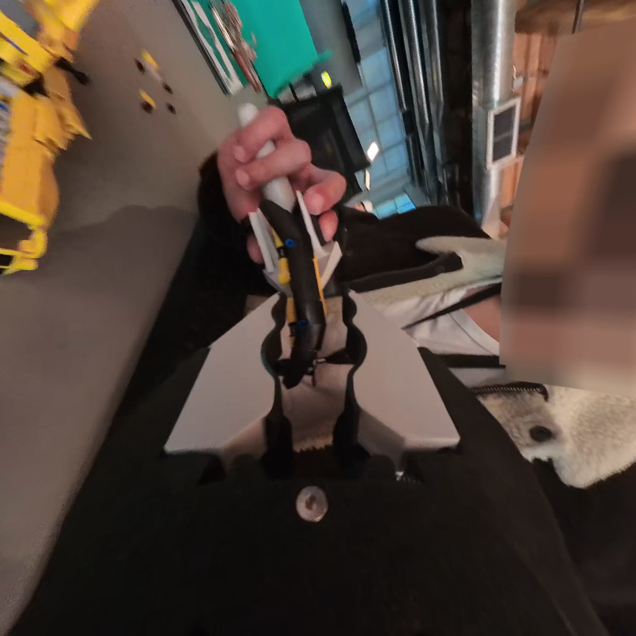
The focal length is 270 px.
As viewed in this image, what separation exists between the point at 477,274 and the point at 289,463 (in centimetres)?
38.6

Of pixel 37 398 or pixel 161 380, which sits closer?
pixel 37 398

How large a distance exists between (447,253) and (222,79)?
69.0 cm

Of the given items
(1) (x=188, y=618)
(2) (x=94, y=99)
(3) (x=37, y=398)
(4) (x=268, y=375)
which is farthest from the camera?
(2) (x=94, y=99)

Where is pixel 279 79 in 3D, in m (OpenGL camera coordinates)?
(-0.168, 1.029, -1.152)

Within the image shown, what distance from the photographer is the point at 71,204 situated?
0.677 ft

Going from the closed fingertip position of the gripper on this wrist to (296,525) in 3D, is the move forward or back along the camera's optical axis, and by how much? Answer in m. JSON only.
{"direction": "back", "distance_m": 0.106}

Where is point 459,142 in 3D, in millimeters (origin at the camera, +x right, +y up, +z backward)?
(2590, 3195, -4870)

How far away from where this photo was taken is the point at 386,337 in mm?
99

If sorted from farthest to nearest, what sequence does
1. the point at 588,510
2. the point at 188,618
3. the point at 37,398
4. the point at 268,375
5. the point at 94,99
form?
the point at 94,99
the point at 588,510
the point at 37,398
the point at 268,375
the point at 188,618

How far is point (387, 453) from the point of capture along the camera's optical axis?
0.220 feet

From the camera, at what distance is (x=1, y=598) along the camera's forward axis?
0.385 ft

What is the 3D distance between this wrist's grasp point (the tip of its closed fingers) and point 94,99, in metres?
0.320

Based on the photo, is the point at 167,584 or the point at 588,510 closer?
the point at 167,584

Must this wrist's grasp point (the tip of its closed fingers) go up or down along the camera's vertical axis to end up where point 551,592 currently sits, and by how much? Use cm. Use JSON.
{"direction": "down", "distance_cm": 5.8}

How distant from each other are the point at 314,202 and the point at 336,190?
30mm

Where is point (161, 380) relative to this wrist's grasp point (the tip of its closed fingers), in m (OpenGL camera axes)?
(-0.119, -0.062, -0.050)

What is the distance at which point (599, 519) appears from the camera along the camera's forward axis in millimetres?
237

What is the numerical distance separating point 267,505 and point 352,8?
299.46 inches

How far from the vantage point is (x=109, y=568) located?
0.042m

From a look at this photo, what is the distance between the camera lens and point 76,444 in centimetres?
16.0

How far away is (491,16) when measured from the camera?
8.308 ft

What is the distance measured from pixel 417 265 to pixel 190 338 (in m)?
0.366

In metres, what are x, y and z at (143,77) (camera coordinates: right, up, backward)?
(-0.232, 0.319, -0.354)

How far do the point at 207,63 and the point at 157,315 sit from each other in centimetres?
69.6

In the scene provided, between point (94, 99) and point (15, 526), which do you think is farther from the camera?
point (94, 99)

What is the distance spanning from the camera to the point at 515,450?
63mm
